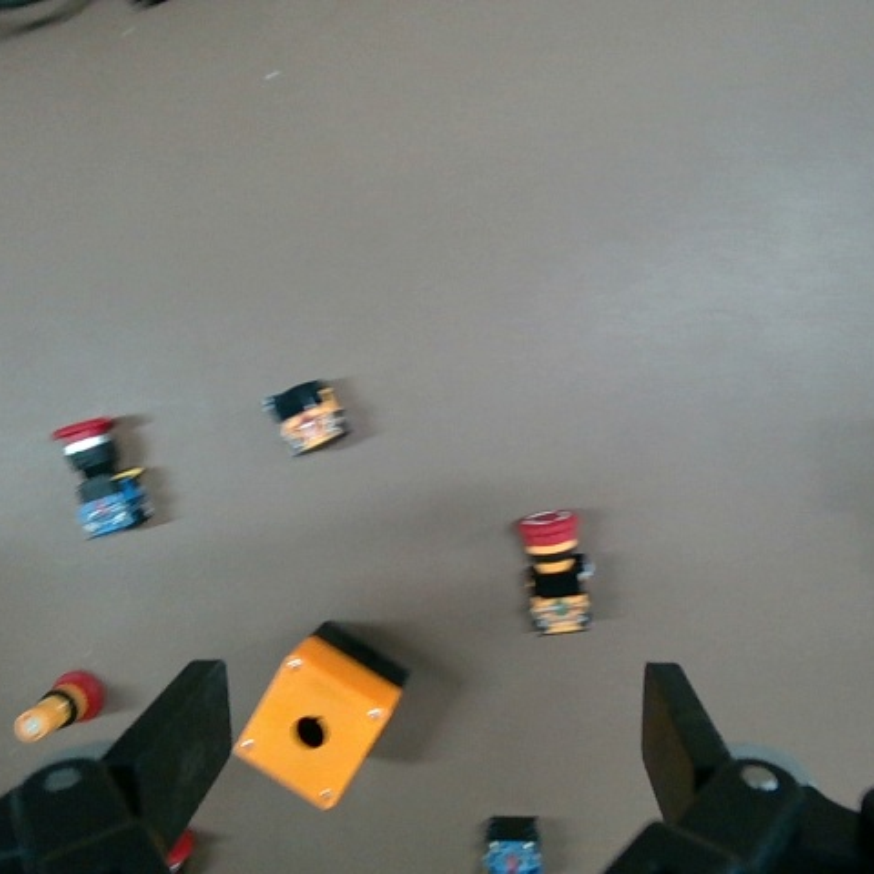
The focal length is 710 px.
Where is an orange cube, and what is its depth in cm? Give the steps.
Pixel: (317, 714)
Edges: (270, 684), (372, 745)
Size in the image = √((372 − 270)² + (745 − 684)²) = 119 px
True size ≈ 7.3 cm
Distance = focal length × true size / size in the image = 710 × 7.3 / 119 = 43.6 cm
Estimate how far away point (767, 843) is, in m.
0.091
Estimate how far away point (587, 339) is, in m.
0.455
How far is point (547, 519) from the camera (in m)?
0.449
